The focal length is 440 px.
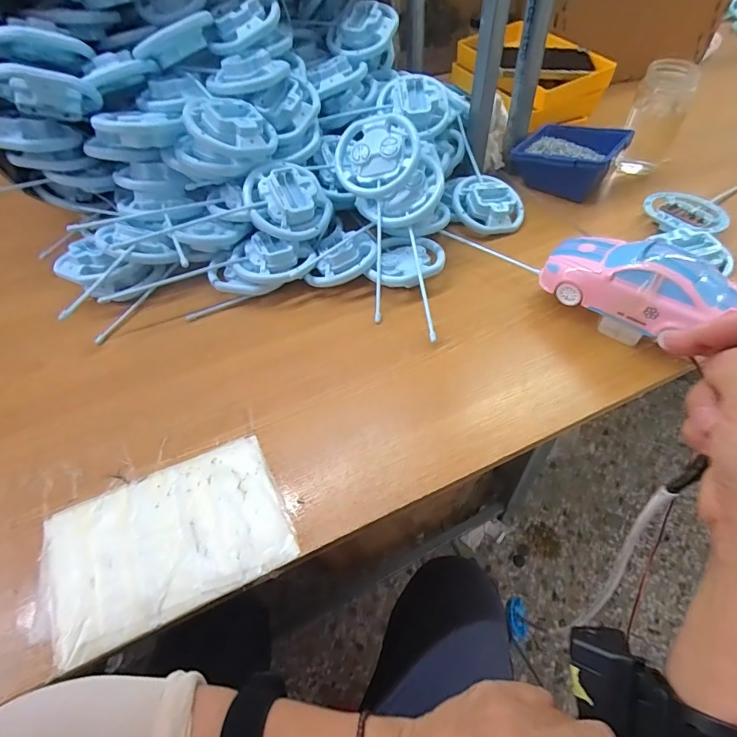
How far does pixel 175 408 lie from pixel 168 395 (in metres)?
0.021

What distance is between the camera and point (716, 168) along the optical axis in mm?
725

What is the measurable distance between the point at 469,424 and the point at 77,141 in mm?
618

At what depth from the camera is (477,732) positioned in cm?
19.7

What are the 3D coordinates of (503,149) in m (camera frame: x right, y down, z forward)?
(0.218, -0.347, 0.721)

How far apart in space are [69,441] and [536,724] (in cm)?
48.5

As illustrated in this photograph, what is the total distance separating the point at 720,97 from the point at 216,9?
0.926m

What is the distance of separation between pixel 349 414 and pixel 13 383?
16.14 inches

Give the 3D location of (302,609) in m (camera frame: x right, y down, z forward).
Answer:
(-0.156, 0.573, 1.011)

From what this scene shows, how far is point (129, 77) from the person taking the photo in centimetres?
58.6

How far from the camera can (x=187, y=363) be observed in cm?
52.6

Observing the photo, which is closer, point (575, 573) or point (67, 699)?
point (67, 699)

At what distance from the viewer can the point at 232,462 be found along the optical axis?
1.399 feet

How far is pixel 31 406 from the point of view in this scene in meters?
0.514

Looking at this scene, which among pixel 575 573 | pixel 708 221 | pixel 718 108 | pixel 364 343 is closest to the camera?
pixel 364 343

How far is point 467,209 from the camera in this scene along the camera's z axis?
25.26 inches

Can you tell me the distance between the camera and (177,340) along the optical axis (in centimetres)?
56.1

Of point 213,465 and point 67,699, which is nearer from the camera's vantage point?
point 67,699

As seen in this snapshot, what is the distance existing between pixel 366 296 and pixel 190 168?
26.7cm

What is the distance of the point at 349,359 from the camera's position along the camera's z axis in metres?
0.501

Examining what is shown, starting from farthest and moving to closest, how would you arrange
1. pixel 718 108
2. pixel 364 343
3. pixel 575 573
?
pixel 575 573
pixel 718 108
pixel 364 343

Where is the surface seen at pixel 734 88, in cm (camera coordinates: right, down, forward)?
(74.2, -56.4, 90.2)
